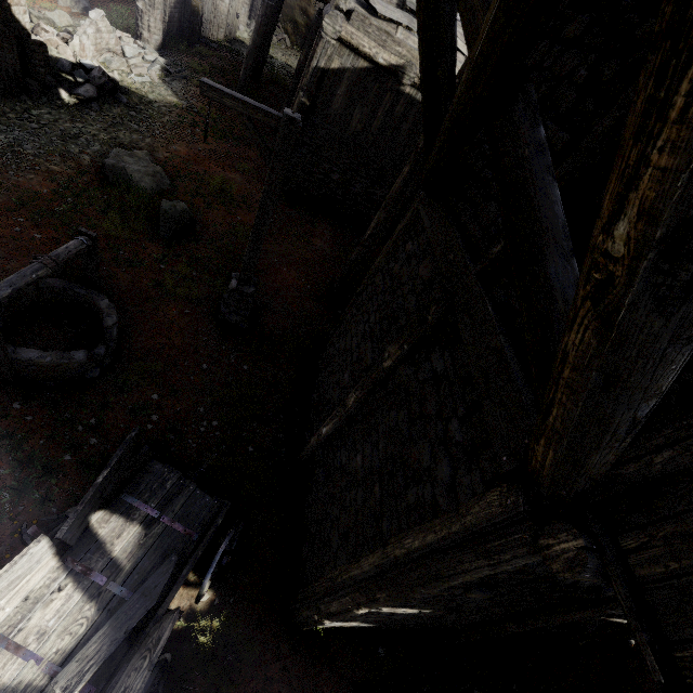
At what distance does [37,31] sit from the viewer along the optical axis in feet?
37.9

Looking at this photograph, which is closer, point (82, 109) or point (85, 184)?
point (85, 184)

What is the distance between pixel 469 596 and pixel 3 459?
673 cm

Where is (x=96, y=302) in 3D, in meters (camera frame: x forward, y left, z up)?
(6.70, 4.83, 0.85)

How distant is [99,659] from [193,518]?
1711mm

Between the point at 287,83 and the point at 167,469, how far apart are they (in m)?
21.8

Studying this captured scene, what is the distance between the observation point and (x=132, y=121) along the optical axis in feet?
37.7

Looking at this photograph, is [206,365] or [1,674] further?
[206,365]

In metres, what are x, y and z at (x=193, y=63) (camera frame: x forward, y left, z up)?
(15.59, 6.89, 12.74)

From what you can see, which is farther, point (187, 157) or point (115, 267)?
point (187, 157)

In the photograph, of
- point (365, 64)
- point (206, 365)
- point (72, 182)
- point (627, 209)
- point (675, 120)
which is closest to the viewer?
point (675, 120)

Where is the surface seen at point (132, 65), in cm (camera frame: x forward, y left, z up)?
(1327, 819, 1076)

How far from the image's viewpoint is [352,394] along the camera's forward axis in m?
5.60

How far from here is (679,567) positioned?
1759 millimetres

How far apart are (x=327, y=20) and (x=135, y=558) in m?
13.2

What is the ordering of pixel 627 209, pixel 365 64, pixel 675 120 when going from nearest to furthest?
pixel 675 120 → pixel 627 209 → pixel 365 64

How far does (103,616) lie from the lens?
415cm

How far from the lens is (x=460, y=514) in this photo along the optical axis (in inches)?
113

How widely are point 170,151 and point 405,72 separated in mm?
7899

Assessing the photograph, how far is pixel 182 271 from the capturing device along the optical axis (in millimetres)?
8508

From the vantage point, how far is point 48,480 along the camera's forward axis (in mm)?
5352

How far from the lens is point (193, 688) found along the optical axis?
4.66 meters

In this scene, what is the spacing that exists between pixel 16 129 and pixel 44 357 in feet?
26.1
